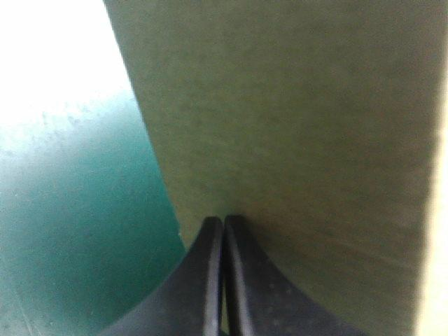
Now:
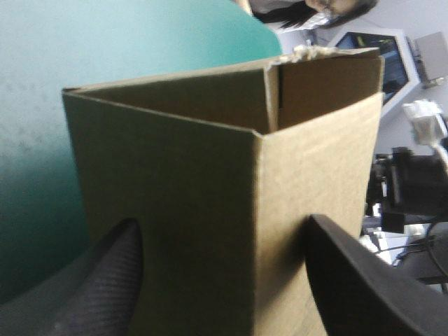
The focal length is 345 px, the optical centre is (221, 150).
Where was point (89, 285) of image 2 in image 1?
on the gripper
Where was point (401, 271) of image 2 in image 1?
on the gripper
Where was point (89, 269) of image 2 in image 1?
on the gripper
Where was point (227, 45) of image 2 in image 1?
out of view
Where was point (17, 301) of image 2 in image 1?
on the gripper
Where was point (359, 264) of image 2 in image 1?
on the gripper
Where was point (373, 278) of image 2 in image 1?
on the gripper
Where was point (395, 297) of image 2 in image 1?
on the gripper
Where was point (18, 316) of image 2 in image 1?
on the gripper
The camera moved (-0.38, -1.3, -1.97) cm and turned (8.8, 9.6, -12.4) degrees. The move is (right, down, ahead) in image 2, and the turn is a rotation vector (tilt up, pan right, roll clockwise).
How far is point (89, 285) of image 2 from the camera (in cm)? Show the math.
In image 1: it moves with the camera, so can't triangulate
Depth by eye ≈ 7.7 cm
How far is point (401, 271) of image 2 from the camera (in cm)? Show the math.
In image 1: it moves with the camera, so can't triangulate
Depth by eye ≈ 8.2 cm
